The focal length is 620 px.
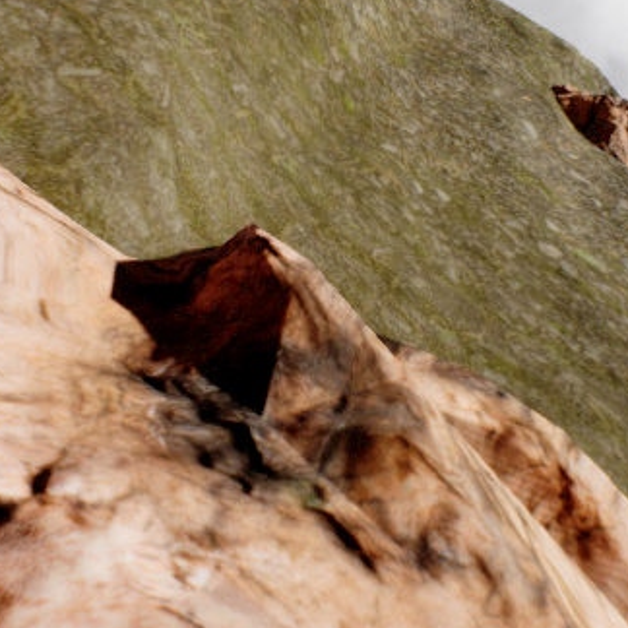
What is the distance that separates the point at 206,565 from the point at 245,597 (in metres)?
0.52

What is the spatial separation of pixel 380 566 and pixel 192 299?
6078 mm

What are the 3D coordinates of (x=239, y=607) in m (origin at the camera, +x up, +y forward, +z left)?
(-2.41, 5.95, 0.61)

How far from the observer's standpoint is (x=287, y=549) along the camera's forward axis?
7.26 metres

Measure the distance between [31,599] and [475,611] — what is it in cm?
462

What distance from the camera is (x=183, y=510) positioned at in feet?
23.1

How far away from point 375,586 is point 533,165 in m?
34.9

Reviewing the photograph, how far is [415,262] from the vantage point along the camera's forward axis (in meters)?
21.9

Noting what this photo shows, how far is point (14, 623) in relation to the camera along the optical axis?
5.02 meters

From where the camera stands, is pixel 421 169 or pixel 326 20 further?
pixel 326 20

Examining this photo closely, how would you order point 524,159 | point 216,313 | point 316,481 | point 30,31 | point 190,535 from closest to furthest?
point 190,535 → point 316,481 → point 216,313 → point 30,31 → point 524,159

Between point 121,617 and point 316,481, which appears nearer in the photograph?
point 121,617

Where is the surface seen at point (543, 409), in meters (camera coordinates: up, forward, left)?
(-2.50, 17.91, -6.48)

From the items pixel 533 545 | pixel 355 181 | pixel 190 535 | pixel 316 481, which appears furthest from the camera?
pixel 355 181

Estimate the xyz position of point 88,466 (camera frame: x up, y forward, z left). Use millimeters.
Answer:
(-1463, 6940, 2297)

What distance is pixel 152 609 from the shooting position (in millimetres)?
5274

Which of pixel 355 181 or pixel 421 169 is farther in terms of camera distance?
pixel 421 169

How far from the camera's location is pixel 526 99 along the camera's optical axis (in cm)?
4881

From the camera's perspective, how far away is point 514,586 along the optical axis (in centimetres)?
786

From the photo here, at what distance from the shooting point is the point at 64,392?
829 cm

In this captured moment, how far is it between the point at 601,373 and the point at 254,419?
15915mm

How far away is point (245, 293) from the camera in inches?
436

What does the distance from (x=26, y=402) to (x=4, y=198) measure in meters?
3.71
